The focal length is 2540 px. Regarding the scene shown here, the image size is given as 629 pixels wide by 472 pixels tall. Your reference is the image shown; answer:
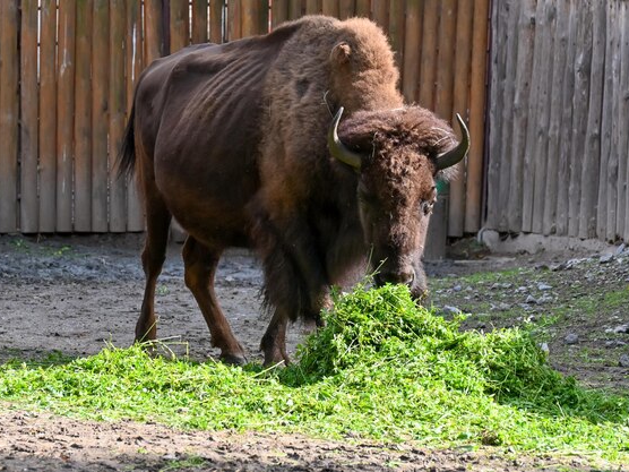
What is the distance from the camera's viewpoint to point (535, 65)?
2708 centimetres

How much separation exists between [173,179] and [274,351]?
6.94ft

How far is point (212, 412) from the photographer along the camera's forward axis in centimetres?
1163

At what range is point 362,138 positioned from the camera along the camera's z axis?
46.0ft

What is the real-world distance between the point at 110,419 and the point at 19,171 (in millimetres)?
15864

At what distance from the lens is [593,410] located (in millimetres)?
12369

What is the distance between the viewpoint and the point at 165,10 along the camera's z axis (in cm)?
2757

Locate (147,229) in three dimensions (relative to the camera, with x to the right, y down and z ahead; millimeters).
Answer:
(-1240, -50, 18896)

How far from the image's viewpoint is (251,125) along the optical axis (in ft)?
53.2

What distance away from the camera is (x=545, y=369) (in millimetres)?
13050

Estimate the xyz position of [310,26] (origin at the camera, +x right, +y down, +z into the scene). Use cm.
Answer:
(-3, -138, 1670)

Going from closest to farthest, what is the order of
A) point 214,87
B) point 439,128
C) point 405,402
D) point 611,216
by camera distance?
point 405,402 → point 439,128 → point 214,87 → point 611,216

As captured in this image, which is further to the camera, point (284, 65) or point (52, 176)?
point (52, 176)

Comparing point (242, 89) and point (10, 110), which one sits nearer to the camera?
point (242, 89)

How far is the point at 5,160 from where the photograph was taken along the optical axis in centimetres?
2681

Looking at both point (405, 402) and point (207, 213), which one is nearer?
point (405, 402)

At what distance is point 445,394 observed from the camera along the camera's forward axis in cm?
1198

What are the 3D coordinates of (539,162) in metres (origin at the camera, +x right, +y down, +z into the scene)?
(2.37, -0.78, 26.86)

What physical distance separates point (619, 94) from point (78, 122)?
20.3 ft

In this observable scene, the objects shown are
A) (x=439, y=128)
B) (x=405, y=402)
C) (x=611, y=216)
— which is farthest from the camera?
(x=611, y=216)

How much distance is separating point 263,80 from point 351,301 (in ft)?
12.0

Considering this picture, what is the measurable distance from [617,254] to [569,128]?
3.97 metres

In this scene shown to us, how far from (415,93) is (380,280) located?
15162 mm
